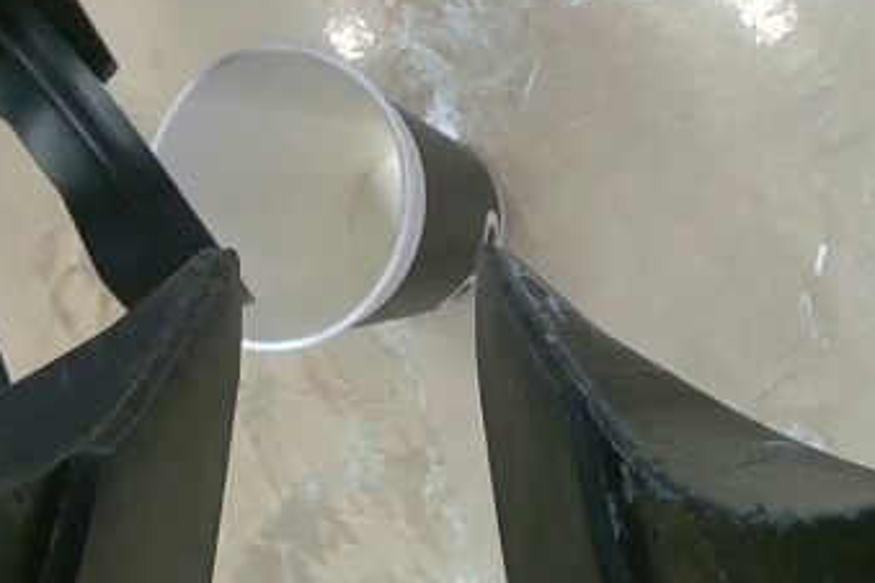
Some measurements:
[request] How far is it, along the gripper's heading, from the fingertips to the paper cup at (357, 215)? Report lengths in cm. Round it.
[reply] Still 15 centimetres.
